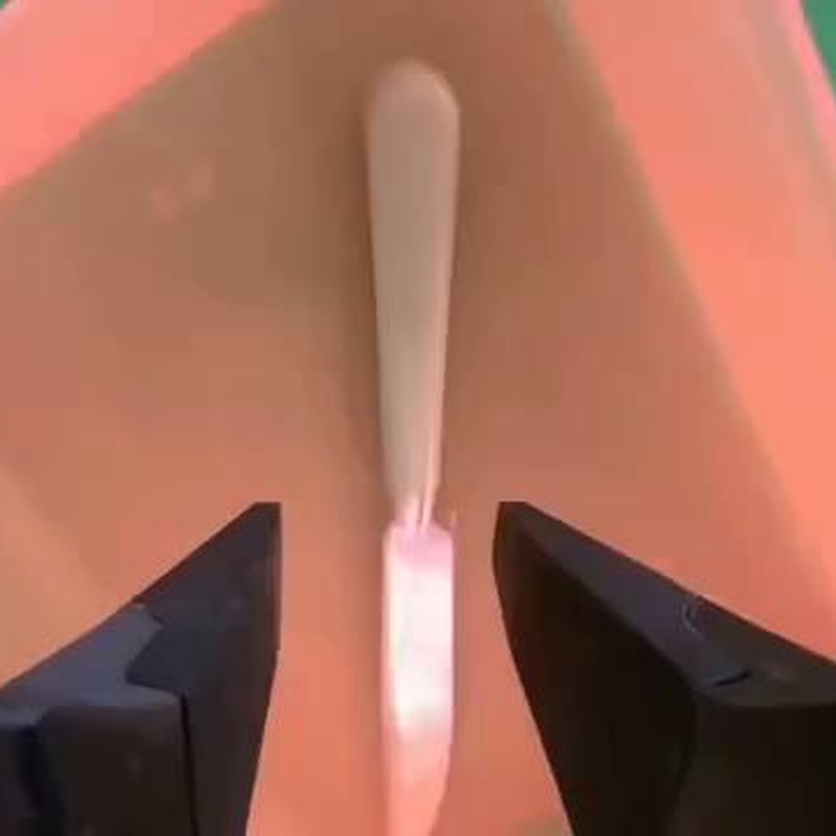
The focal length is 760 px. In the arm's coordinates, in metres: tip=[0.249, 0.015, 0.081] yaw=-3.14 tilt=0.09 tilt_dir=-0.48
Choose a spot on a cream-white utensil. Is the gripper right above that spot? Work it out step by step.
Cream-white utensil: at (407, 277)
Going straight down, the gripper lands at: (406, 391)
Gap right in the picture ~ -0.001 m
Gap up in the picture ~ 0.028 m
Picture right, in the arm's axes = (cos(yaw), sin(yaw)) = (cos(-3.14), sin(-3.14)) = (-1.000, -0.002)
Picture up, in the arm's axes = (-sin(yaw), cos(yaw)) = (0.002, -1.000)
Move = gap right * picture right + gap up * picture up = -0.001 * (-1.000, -0.002) + 0.028 * (0.002, -1.000) = (0.001, -0.028) m
Target = tip + move = (0.249, 0.015) + (0.001, -0.028) = (0.250, -0.013) m
Length of the move = sqrt(0.001**2 + (-0.028)**2) = 0.028 m
Lined up (within 0.02 m)? 0.028 >= 0.02, so no
